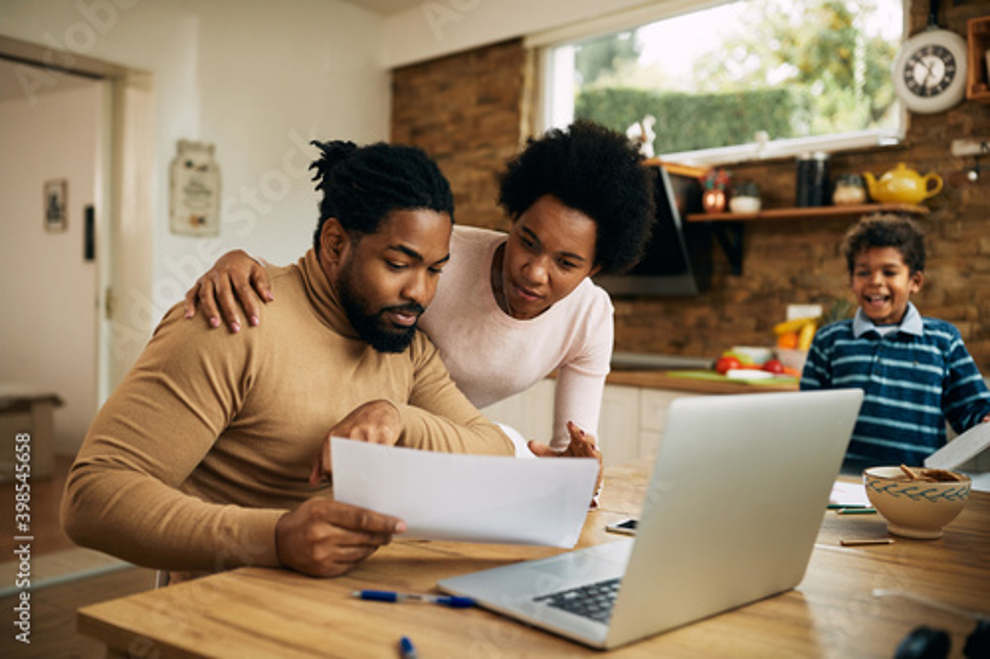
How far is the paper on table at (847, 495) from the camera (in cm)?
146.3
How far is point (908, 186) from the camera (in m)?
3.06
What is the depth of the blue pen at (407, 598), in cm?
85.3
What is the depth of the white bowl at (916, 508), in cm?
119.5
